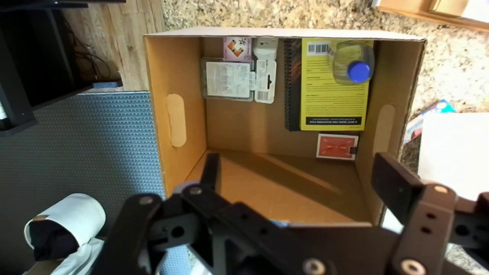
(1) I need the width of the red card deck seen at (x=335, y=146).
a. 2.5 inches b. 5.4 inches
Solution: a. 2.5 inches
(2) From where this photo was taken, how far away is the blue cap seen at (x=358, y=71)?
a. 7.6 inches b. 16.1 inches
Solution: b. 16.1 inches
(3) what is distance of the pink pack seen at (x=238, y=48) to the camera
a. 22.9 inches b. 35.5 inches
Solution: a. 22.9 inches
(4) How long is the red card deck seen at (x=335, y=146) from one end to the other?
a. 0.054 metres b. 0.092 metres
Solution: b. 0.092 metres
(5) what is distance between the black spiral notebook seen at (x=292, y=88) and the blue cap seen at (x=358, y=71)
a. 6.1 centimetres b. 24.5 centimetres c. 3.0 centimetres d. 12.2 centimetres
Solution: b. 24.5 centimetres
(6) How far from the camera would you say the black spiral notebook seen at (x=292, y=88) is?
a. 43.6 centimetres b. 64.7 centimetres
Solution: b. 64.7 centimetres
